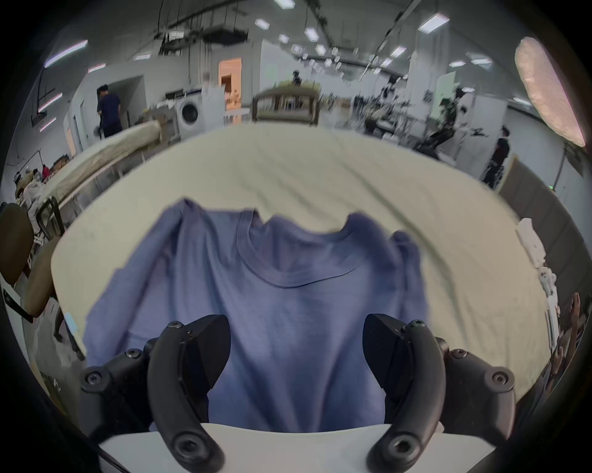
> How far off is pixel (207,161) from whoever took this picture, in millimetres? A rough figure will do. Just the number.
425
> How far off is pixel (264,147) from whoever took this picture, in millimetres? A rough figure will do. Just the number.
500
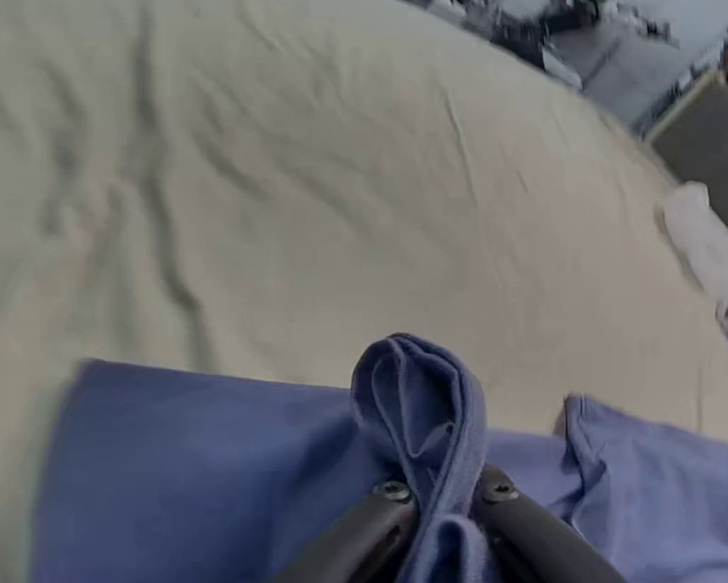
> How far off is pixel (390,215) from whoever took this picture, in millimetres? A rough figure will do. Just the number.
302
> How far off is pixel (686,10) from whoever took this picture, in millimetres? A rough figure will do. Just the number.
1848
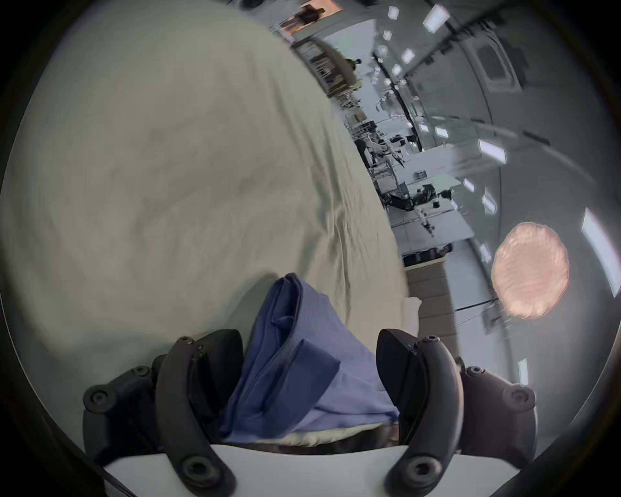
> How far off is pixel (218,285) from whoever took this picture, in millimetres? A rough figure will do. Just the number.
101
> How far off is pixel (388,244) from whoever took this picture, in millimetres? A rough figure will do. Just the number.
824
